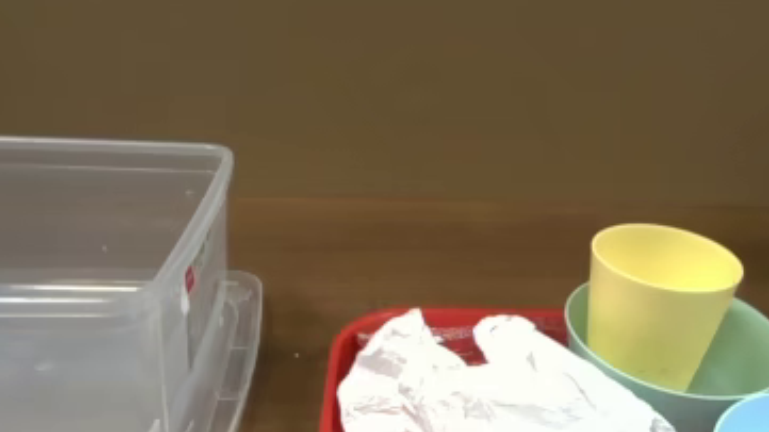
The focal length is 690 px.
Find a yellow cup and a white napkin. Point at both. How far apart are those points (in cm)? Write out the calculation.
Yellow cup: pixel (644, 330), depth ≈ 34.8 cm
White napkin: pixel (520, 420), depth ≈ 34.0 cm
Gap in the image plane ≈ 7.6 cm
Depth gap = 34.8 - 34.0 = 0.8 cm
Total distance = √(gap in the image plane² + depth gap²) = √(7.6² + 0.8²) = 7.6 cm
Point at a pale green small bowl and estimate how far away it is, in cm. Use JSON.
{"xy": [748, 360], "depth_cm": 37.7}
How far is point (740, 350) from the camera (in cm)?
38.8
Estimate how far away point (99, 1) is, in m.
0.525
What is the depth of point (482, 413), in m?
0.341
